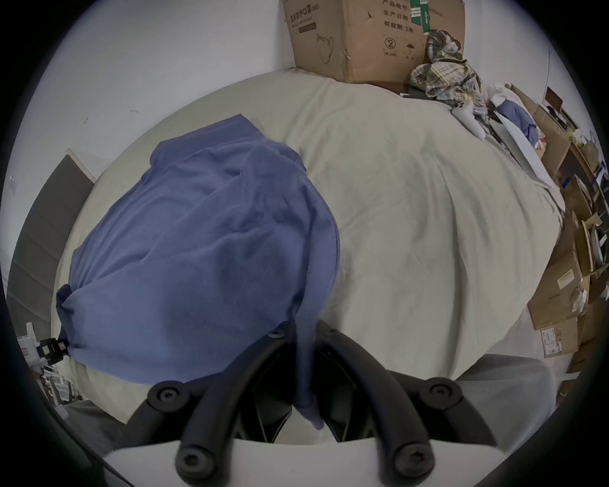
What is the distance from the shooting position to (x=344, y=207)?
0.155 m

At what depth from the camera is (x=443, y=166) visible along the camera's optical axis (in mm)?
169

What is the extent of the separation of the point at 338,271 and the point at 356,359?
0.241 ft

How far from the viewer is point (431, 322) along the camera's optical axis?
0.103 metres

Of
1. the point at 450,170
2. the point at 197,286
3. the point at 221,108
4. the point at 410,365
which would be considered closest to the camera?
the point at 410,365

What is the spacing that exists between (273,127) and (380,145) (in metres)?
0.164

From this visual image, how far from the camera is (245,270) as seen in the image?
14.2 cm

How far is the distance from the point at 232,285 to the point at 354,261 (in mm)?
100

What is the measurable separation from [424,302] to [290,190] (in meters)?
0.147

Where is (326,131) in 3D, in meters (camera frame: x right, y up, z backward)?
(0.030, 0.158, -0.219)

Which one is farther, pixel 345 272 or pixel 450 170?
pixel 450 170

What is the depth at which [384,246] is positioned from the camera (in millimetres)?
135

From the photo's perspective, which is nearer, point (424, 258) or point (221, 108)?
point (424, 258)

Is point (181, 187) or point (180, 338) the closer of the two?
point (180, 338)

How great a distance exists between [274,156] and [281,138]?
0.069 meters

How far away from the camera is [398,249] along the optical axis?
0.132m

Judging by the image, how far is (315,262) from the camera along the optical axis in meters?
0.134

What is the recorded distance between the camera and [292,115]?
0.846 feet

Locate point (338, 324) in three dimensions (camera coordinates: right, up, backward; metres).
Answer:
(0.023, -0.055, -0.114)

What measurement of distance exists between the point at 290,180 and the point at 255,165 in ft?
0.162

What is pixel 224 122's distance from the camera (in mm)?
245

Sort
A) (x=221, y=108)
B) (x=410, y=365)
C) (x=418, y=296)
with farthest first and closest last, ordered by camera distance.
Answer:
(x=221, y=108), (x=418, y=296), (x=410, y=365)

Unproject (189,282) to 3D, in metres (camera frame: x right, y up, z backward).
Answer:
(-0.103, -0.035, -0.138)
